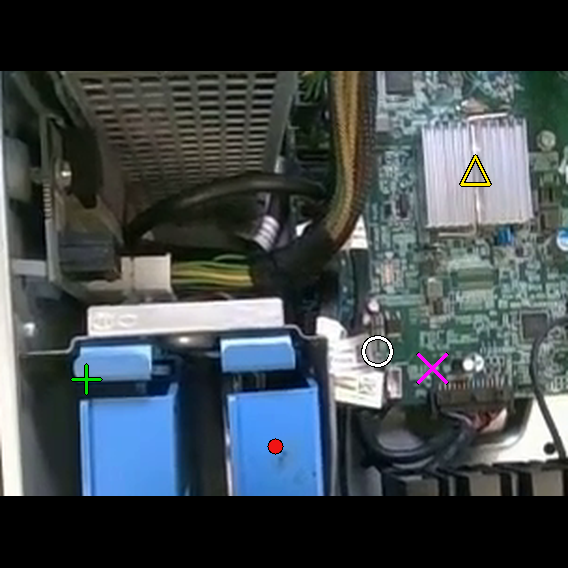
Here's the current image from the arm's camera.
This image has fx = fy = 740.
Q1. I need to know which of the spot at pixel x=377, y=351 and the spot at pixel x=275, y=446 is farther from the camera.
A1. The spot at pixel x=377, y=351.

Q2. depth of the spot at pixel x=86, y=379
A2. 16.1cm.

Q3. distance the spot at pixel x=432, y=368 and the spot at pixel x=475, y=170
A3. 8.4cm.

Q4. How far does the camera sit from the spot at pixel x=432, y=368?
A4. 31.1cm.

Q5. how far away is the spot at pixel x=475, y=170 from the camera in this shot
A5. 31.5cm.

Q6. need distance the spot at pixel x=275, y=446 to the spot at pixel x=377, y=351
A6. 15.1cm.

